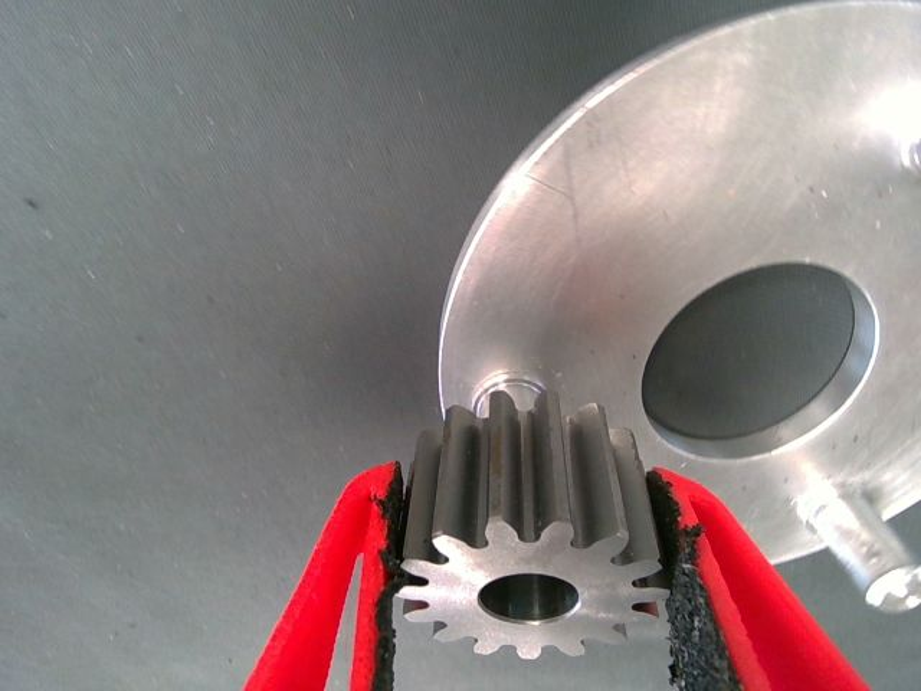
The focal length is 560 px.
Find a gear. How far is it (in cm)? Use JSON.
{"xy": [533, 547], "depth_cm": 7.7}
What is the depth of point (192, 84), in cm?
9.1
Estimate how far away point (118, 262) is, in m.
0.106
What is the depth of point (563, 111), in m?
0.096
